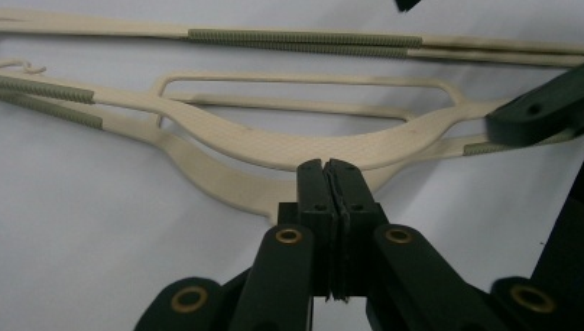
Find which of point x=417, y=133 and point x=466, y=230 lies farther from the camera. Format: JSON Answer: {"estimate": "point x=466, y=230"}
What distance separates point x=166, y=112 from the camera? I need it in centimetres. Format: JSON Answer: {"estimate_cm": 12.6}
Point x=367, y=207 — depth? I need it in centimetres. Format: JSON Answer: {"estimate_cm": 7.4}
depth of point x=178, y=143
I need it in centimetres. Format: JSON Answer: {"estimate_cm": 16.8}
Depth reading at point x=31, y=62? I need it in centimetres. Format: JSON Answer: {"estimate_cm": 19.3}
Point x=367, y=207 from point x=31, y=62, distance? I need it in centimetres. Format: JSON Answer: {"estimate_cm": 22.7}
